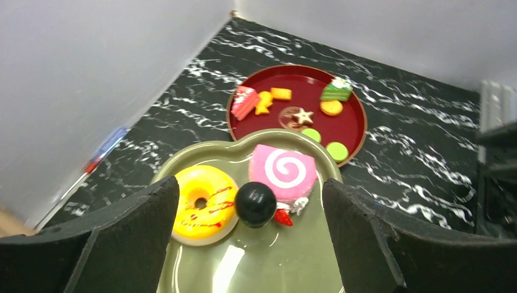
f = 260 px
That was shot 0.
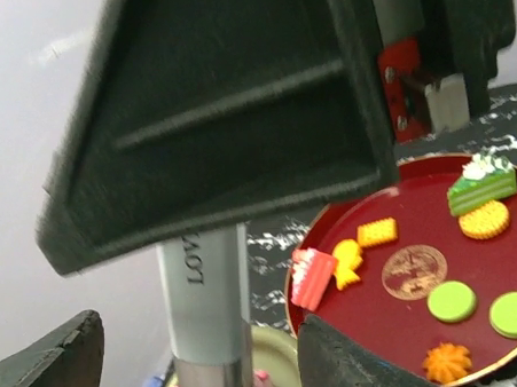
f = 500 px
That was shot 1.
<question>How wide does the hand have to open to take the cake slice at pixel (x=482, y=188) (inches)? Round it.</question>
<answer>The estimated width of the cake slice at pixel (x=482, y=188) is 2 in.</answer>
